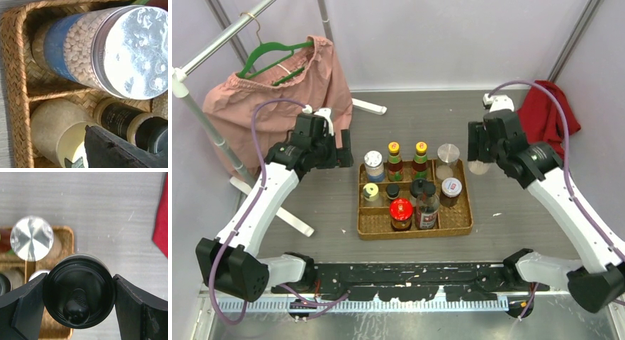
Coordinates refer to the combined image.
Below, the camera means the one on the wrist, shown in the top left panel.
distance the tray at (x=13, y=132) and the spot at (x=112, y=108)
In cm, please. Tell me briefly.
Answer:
Approximately 10.5 centimetres.
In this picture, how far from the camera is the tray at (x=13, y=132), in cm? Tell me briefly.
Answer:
Looks like 30.8 centimetres.
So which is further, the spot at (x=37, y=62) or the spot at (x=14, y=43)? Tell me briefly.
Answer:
The spot at (x=37, y=62), I'd say.
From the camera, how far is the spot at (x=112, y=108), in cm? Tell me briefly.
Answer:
Close to 34.3 centimetres.
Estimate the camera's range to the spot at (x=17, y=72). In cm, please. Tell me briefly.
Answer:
Estimated at 27.6 centimetres.
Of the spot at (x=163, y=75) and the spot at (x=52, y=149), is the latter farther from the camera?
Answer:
Yes.
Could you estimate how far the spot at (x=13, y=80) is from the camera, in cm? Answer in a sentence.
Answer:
Its depth is about 28.5 centimetres.
